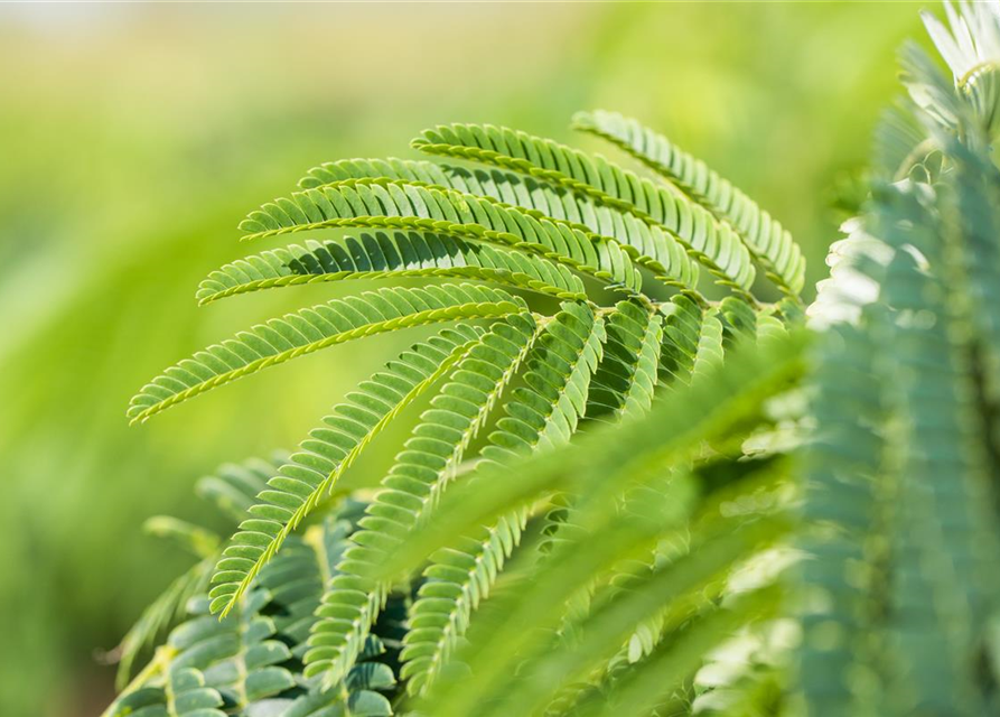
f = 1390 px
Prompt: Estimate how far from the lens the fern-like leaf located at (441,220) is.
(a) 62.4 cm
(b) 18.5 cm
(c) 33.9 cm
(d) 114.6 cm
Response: (b)

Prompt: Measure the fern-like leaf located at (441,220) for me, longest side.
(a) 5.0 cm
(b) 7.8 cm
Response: (a)

